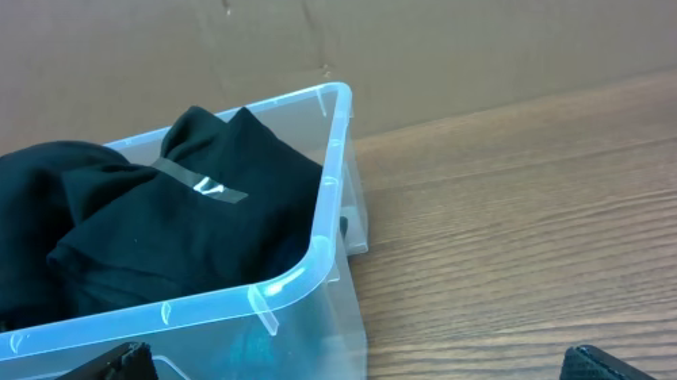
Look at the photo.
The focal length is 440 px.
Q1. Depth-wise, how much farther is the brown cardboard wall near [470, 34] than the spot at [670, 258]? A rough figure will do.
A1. 0.26 meters

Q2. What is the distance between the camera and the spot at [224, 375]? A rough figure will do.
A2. 0.23 meters

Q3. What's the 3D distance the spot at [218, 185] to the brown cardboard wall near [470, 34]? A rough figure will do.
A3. 0.41 meters

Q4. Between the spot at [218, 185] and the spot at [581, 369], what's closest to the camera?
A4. the spot at [581, 369]

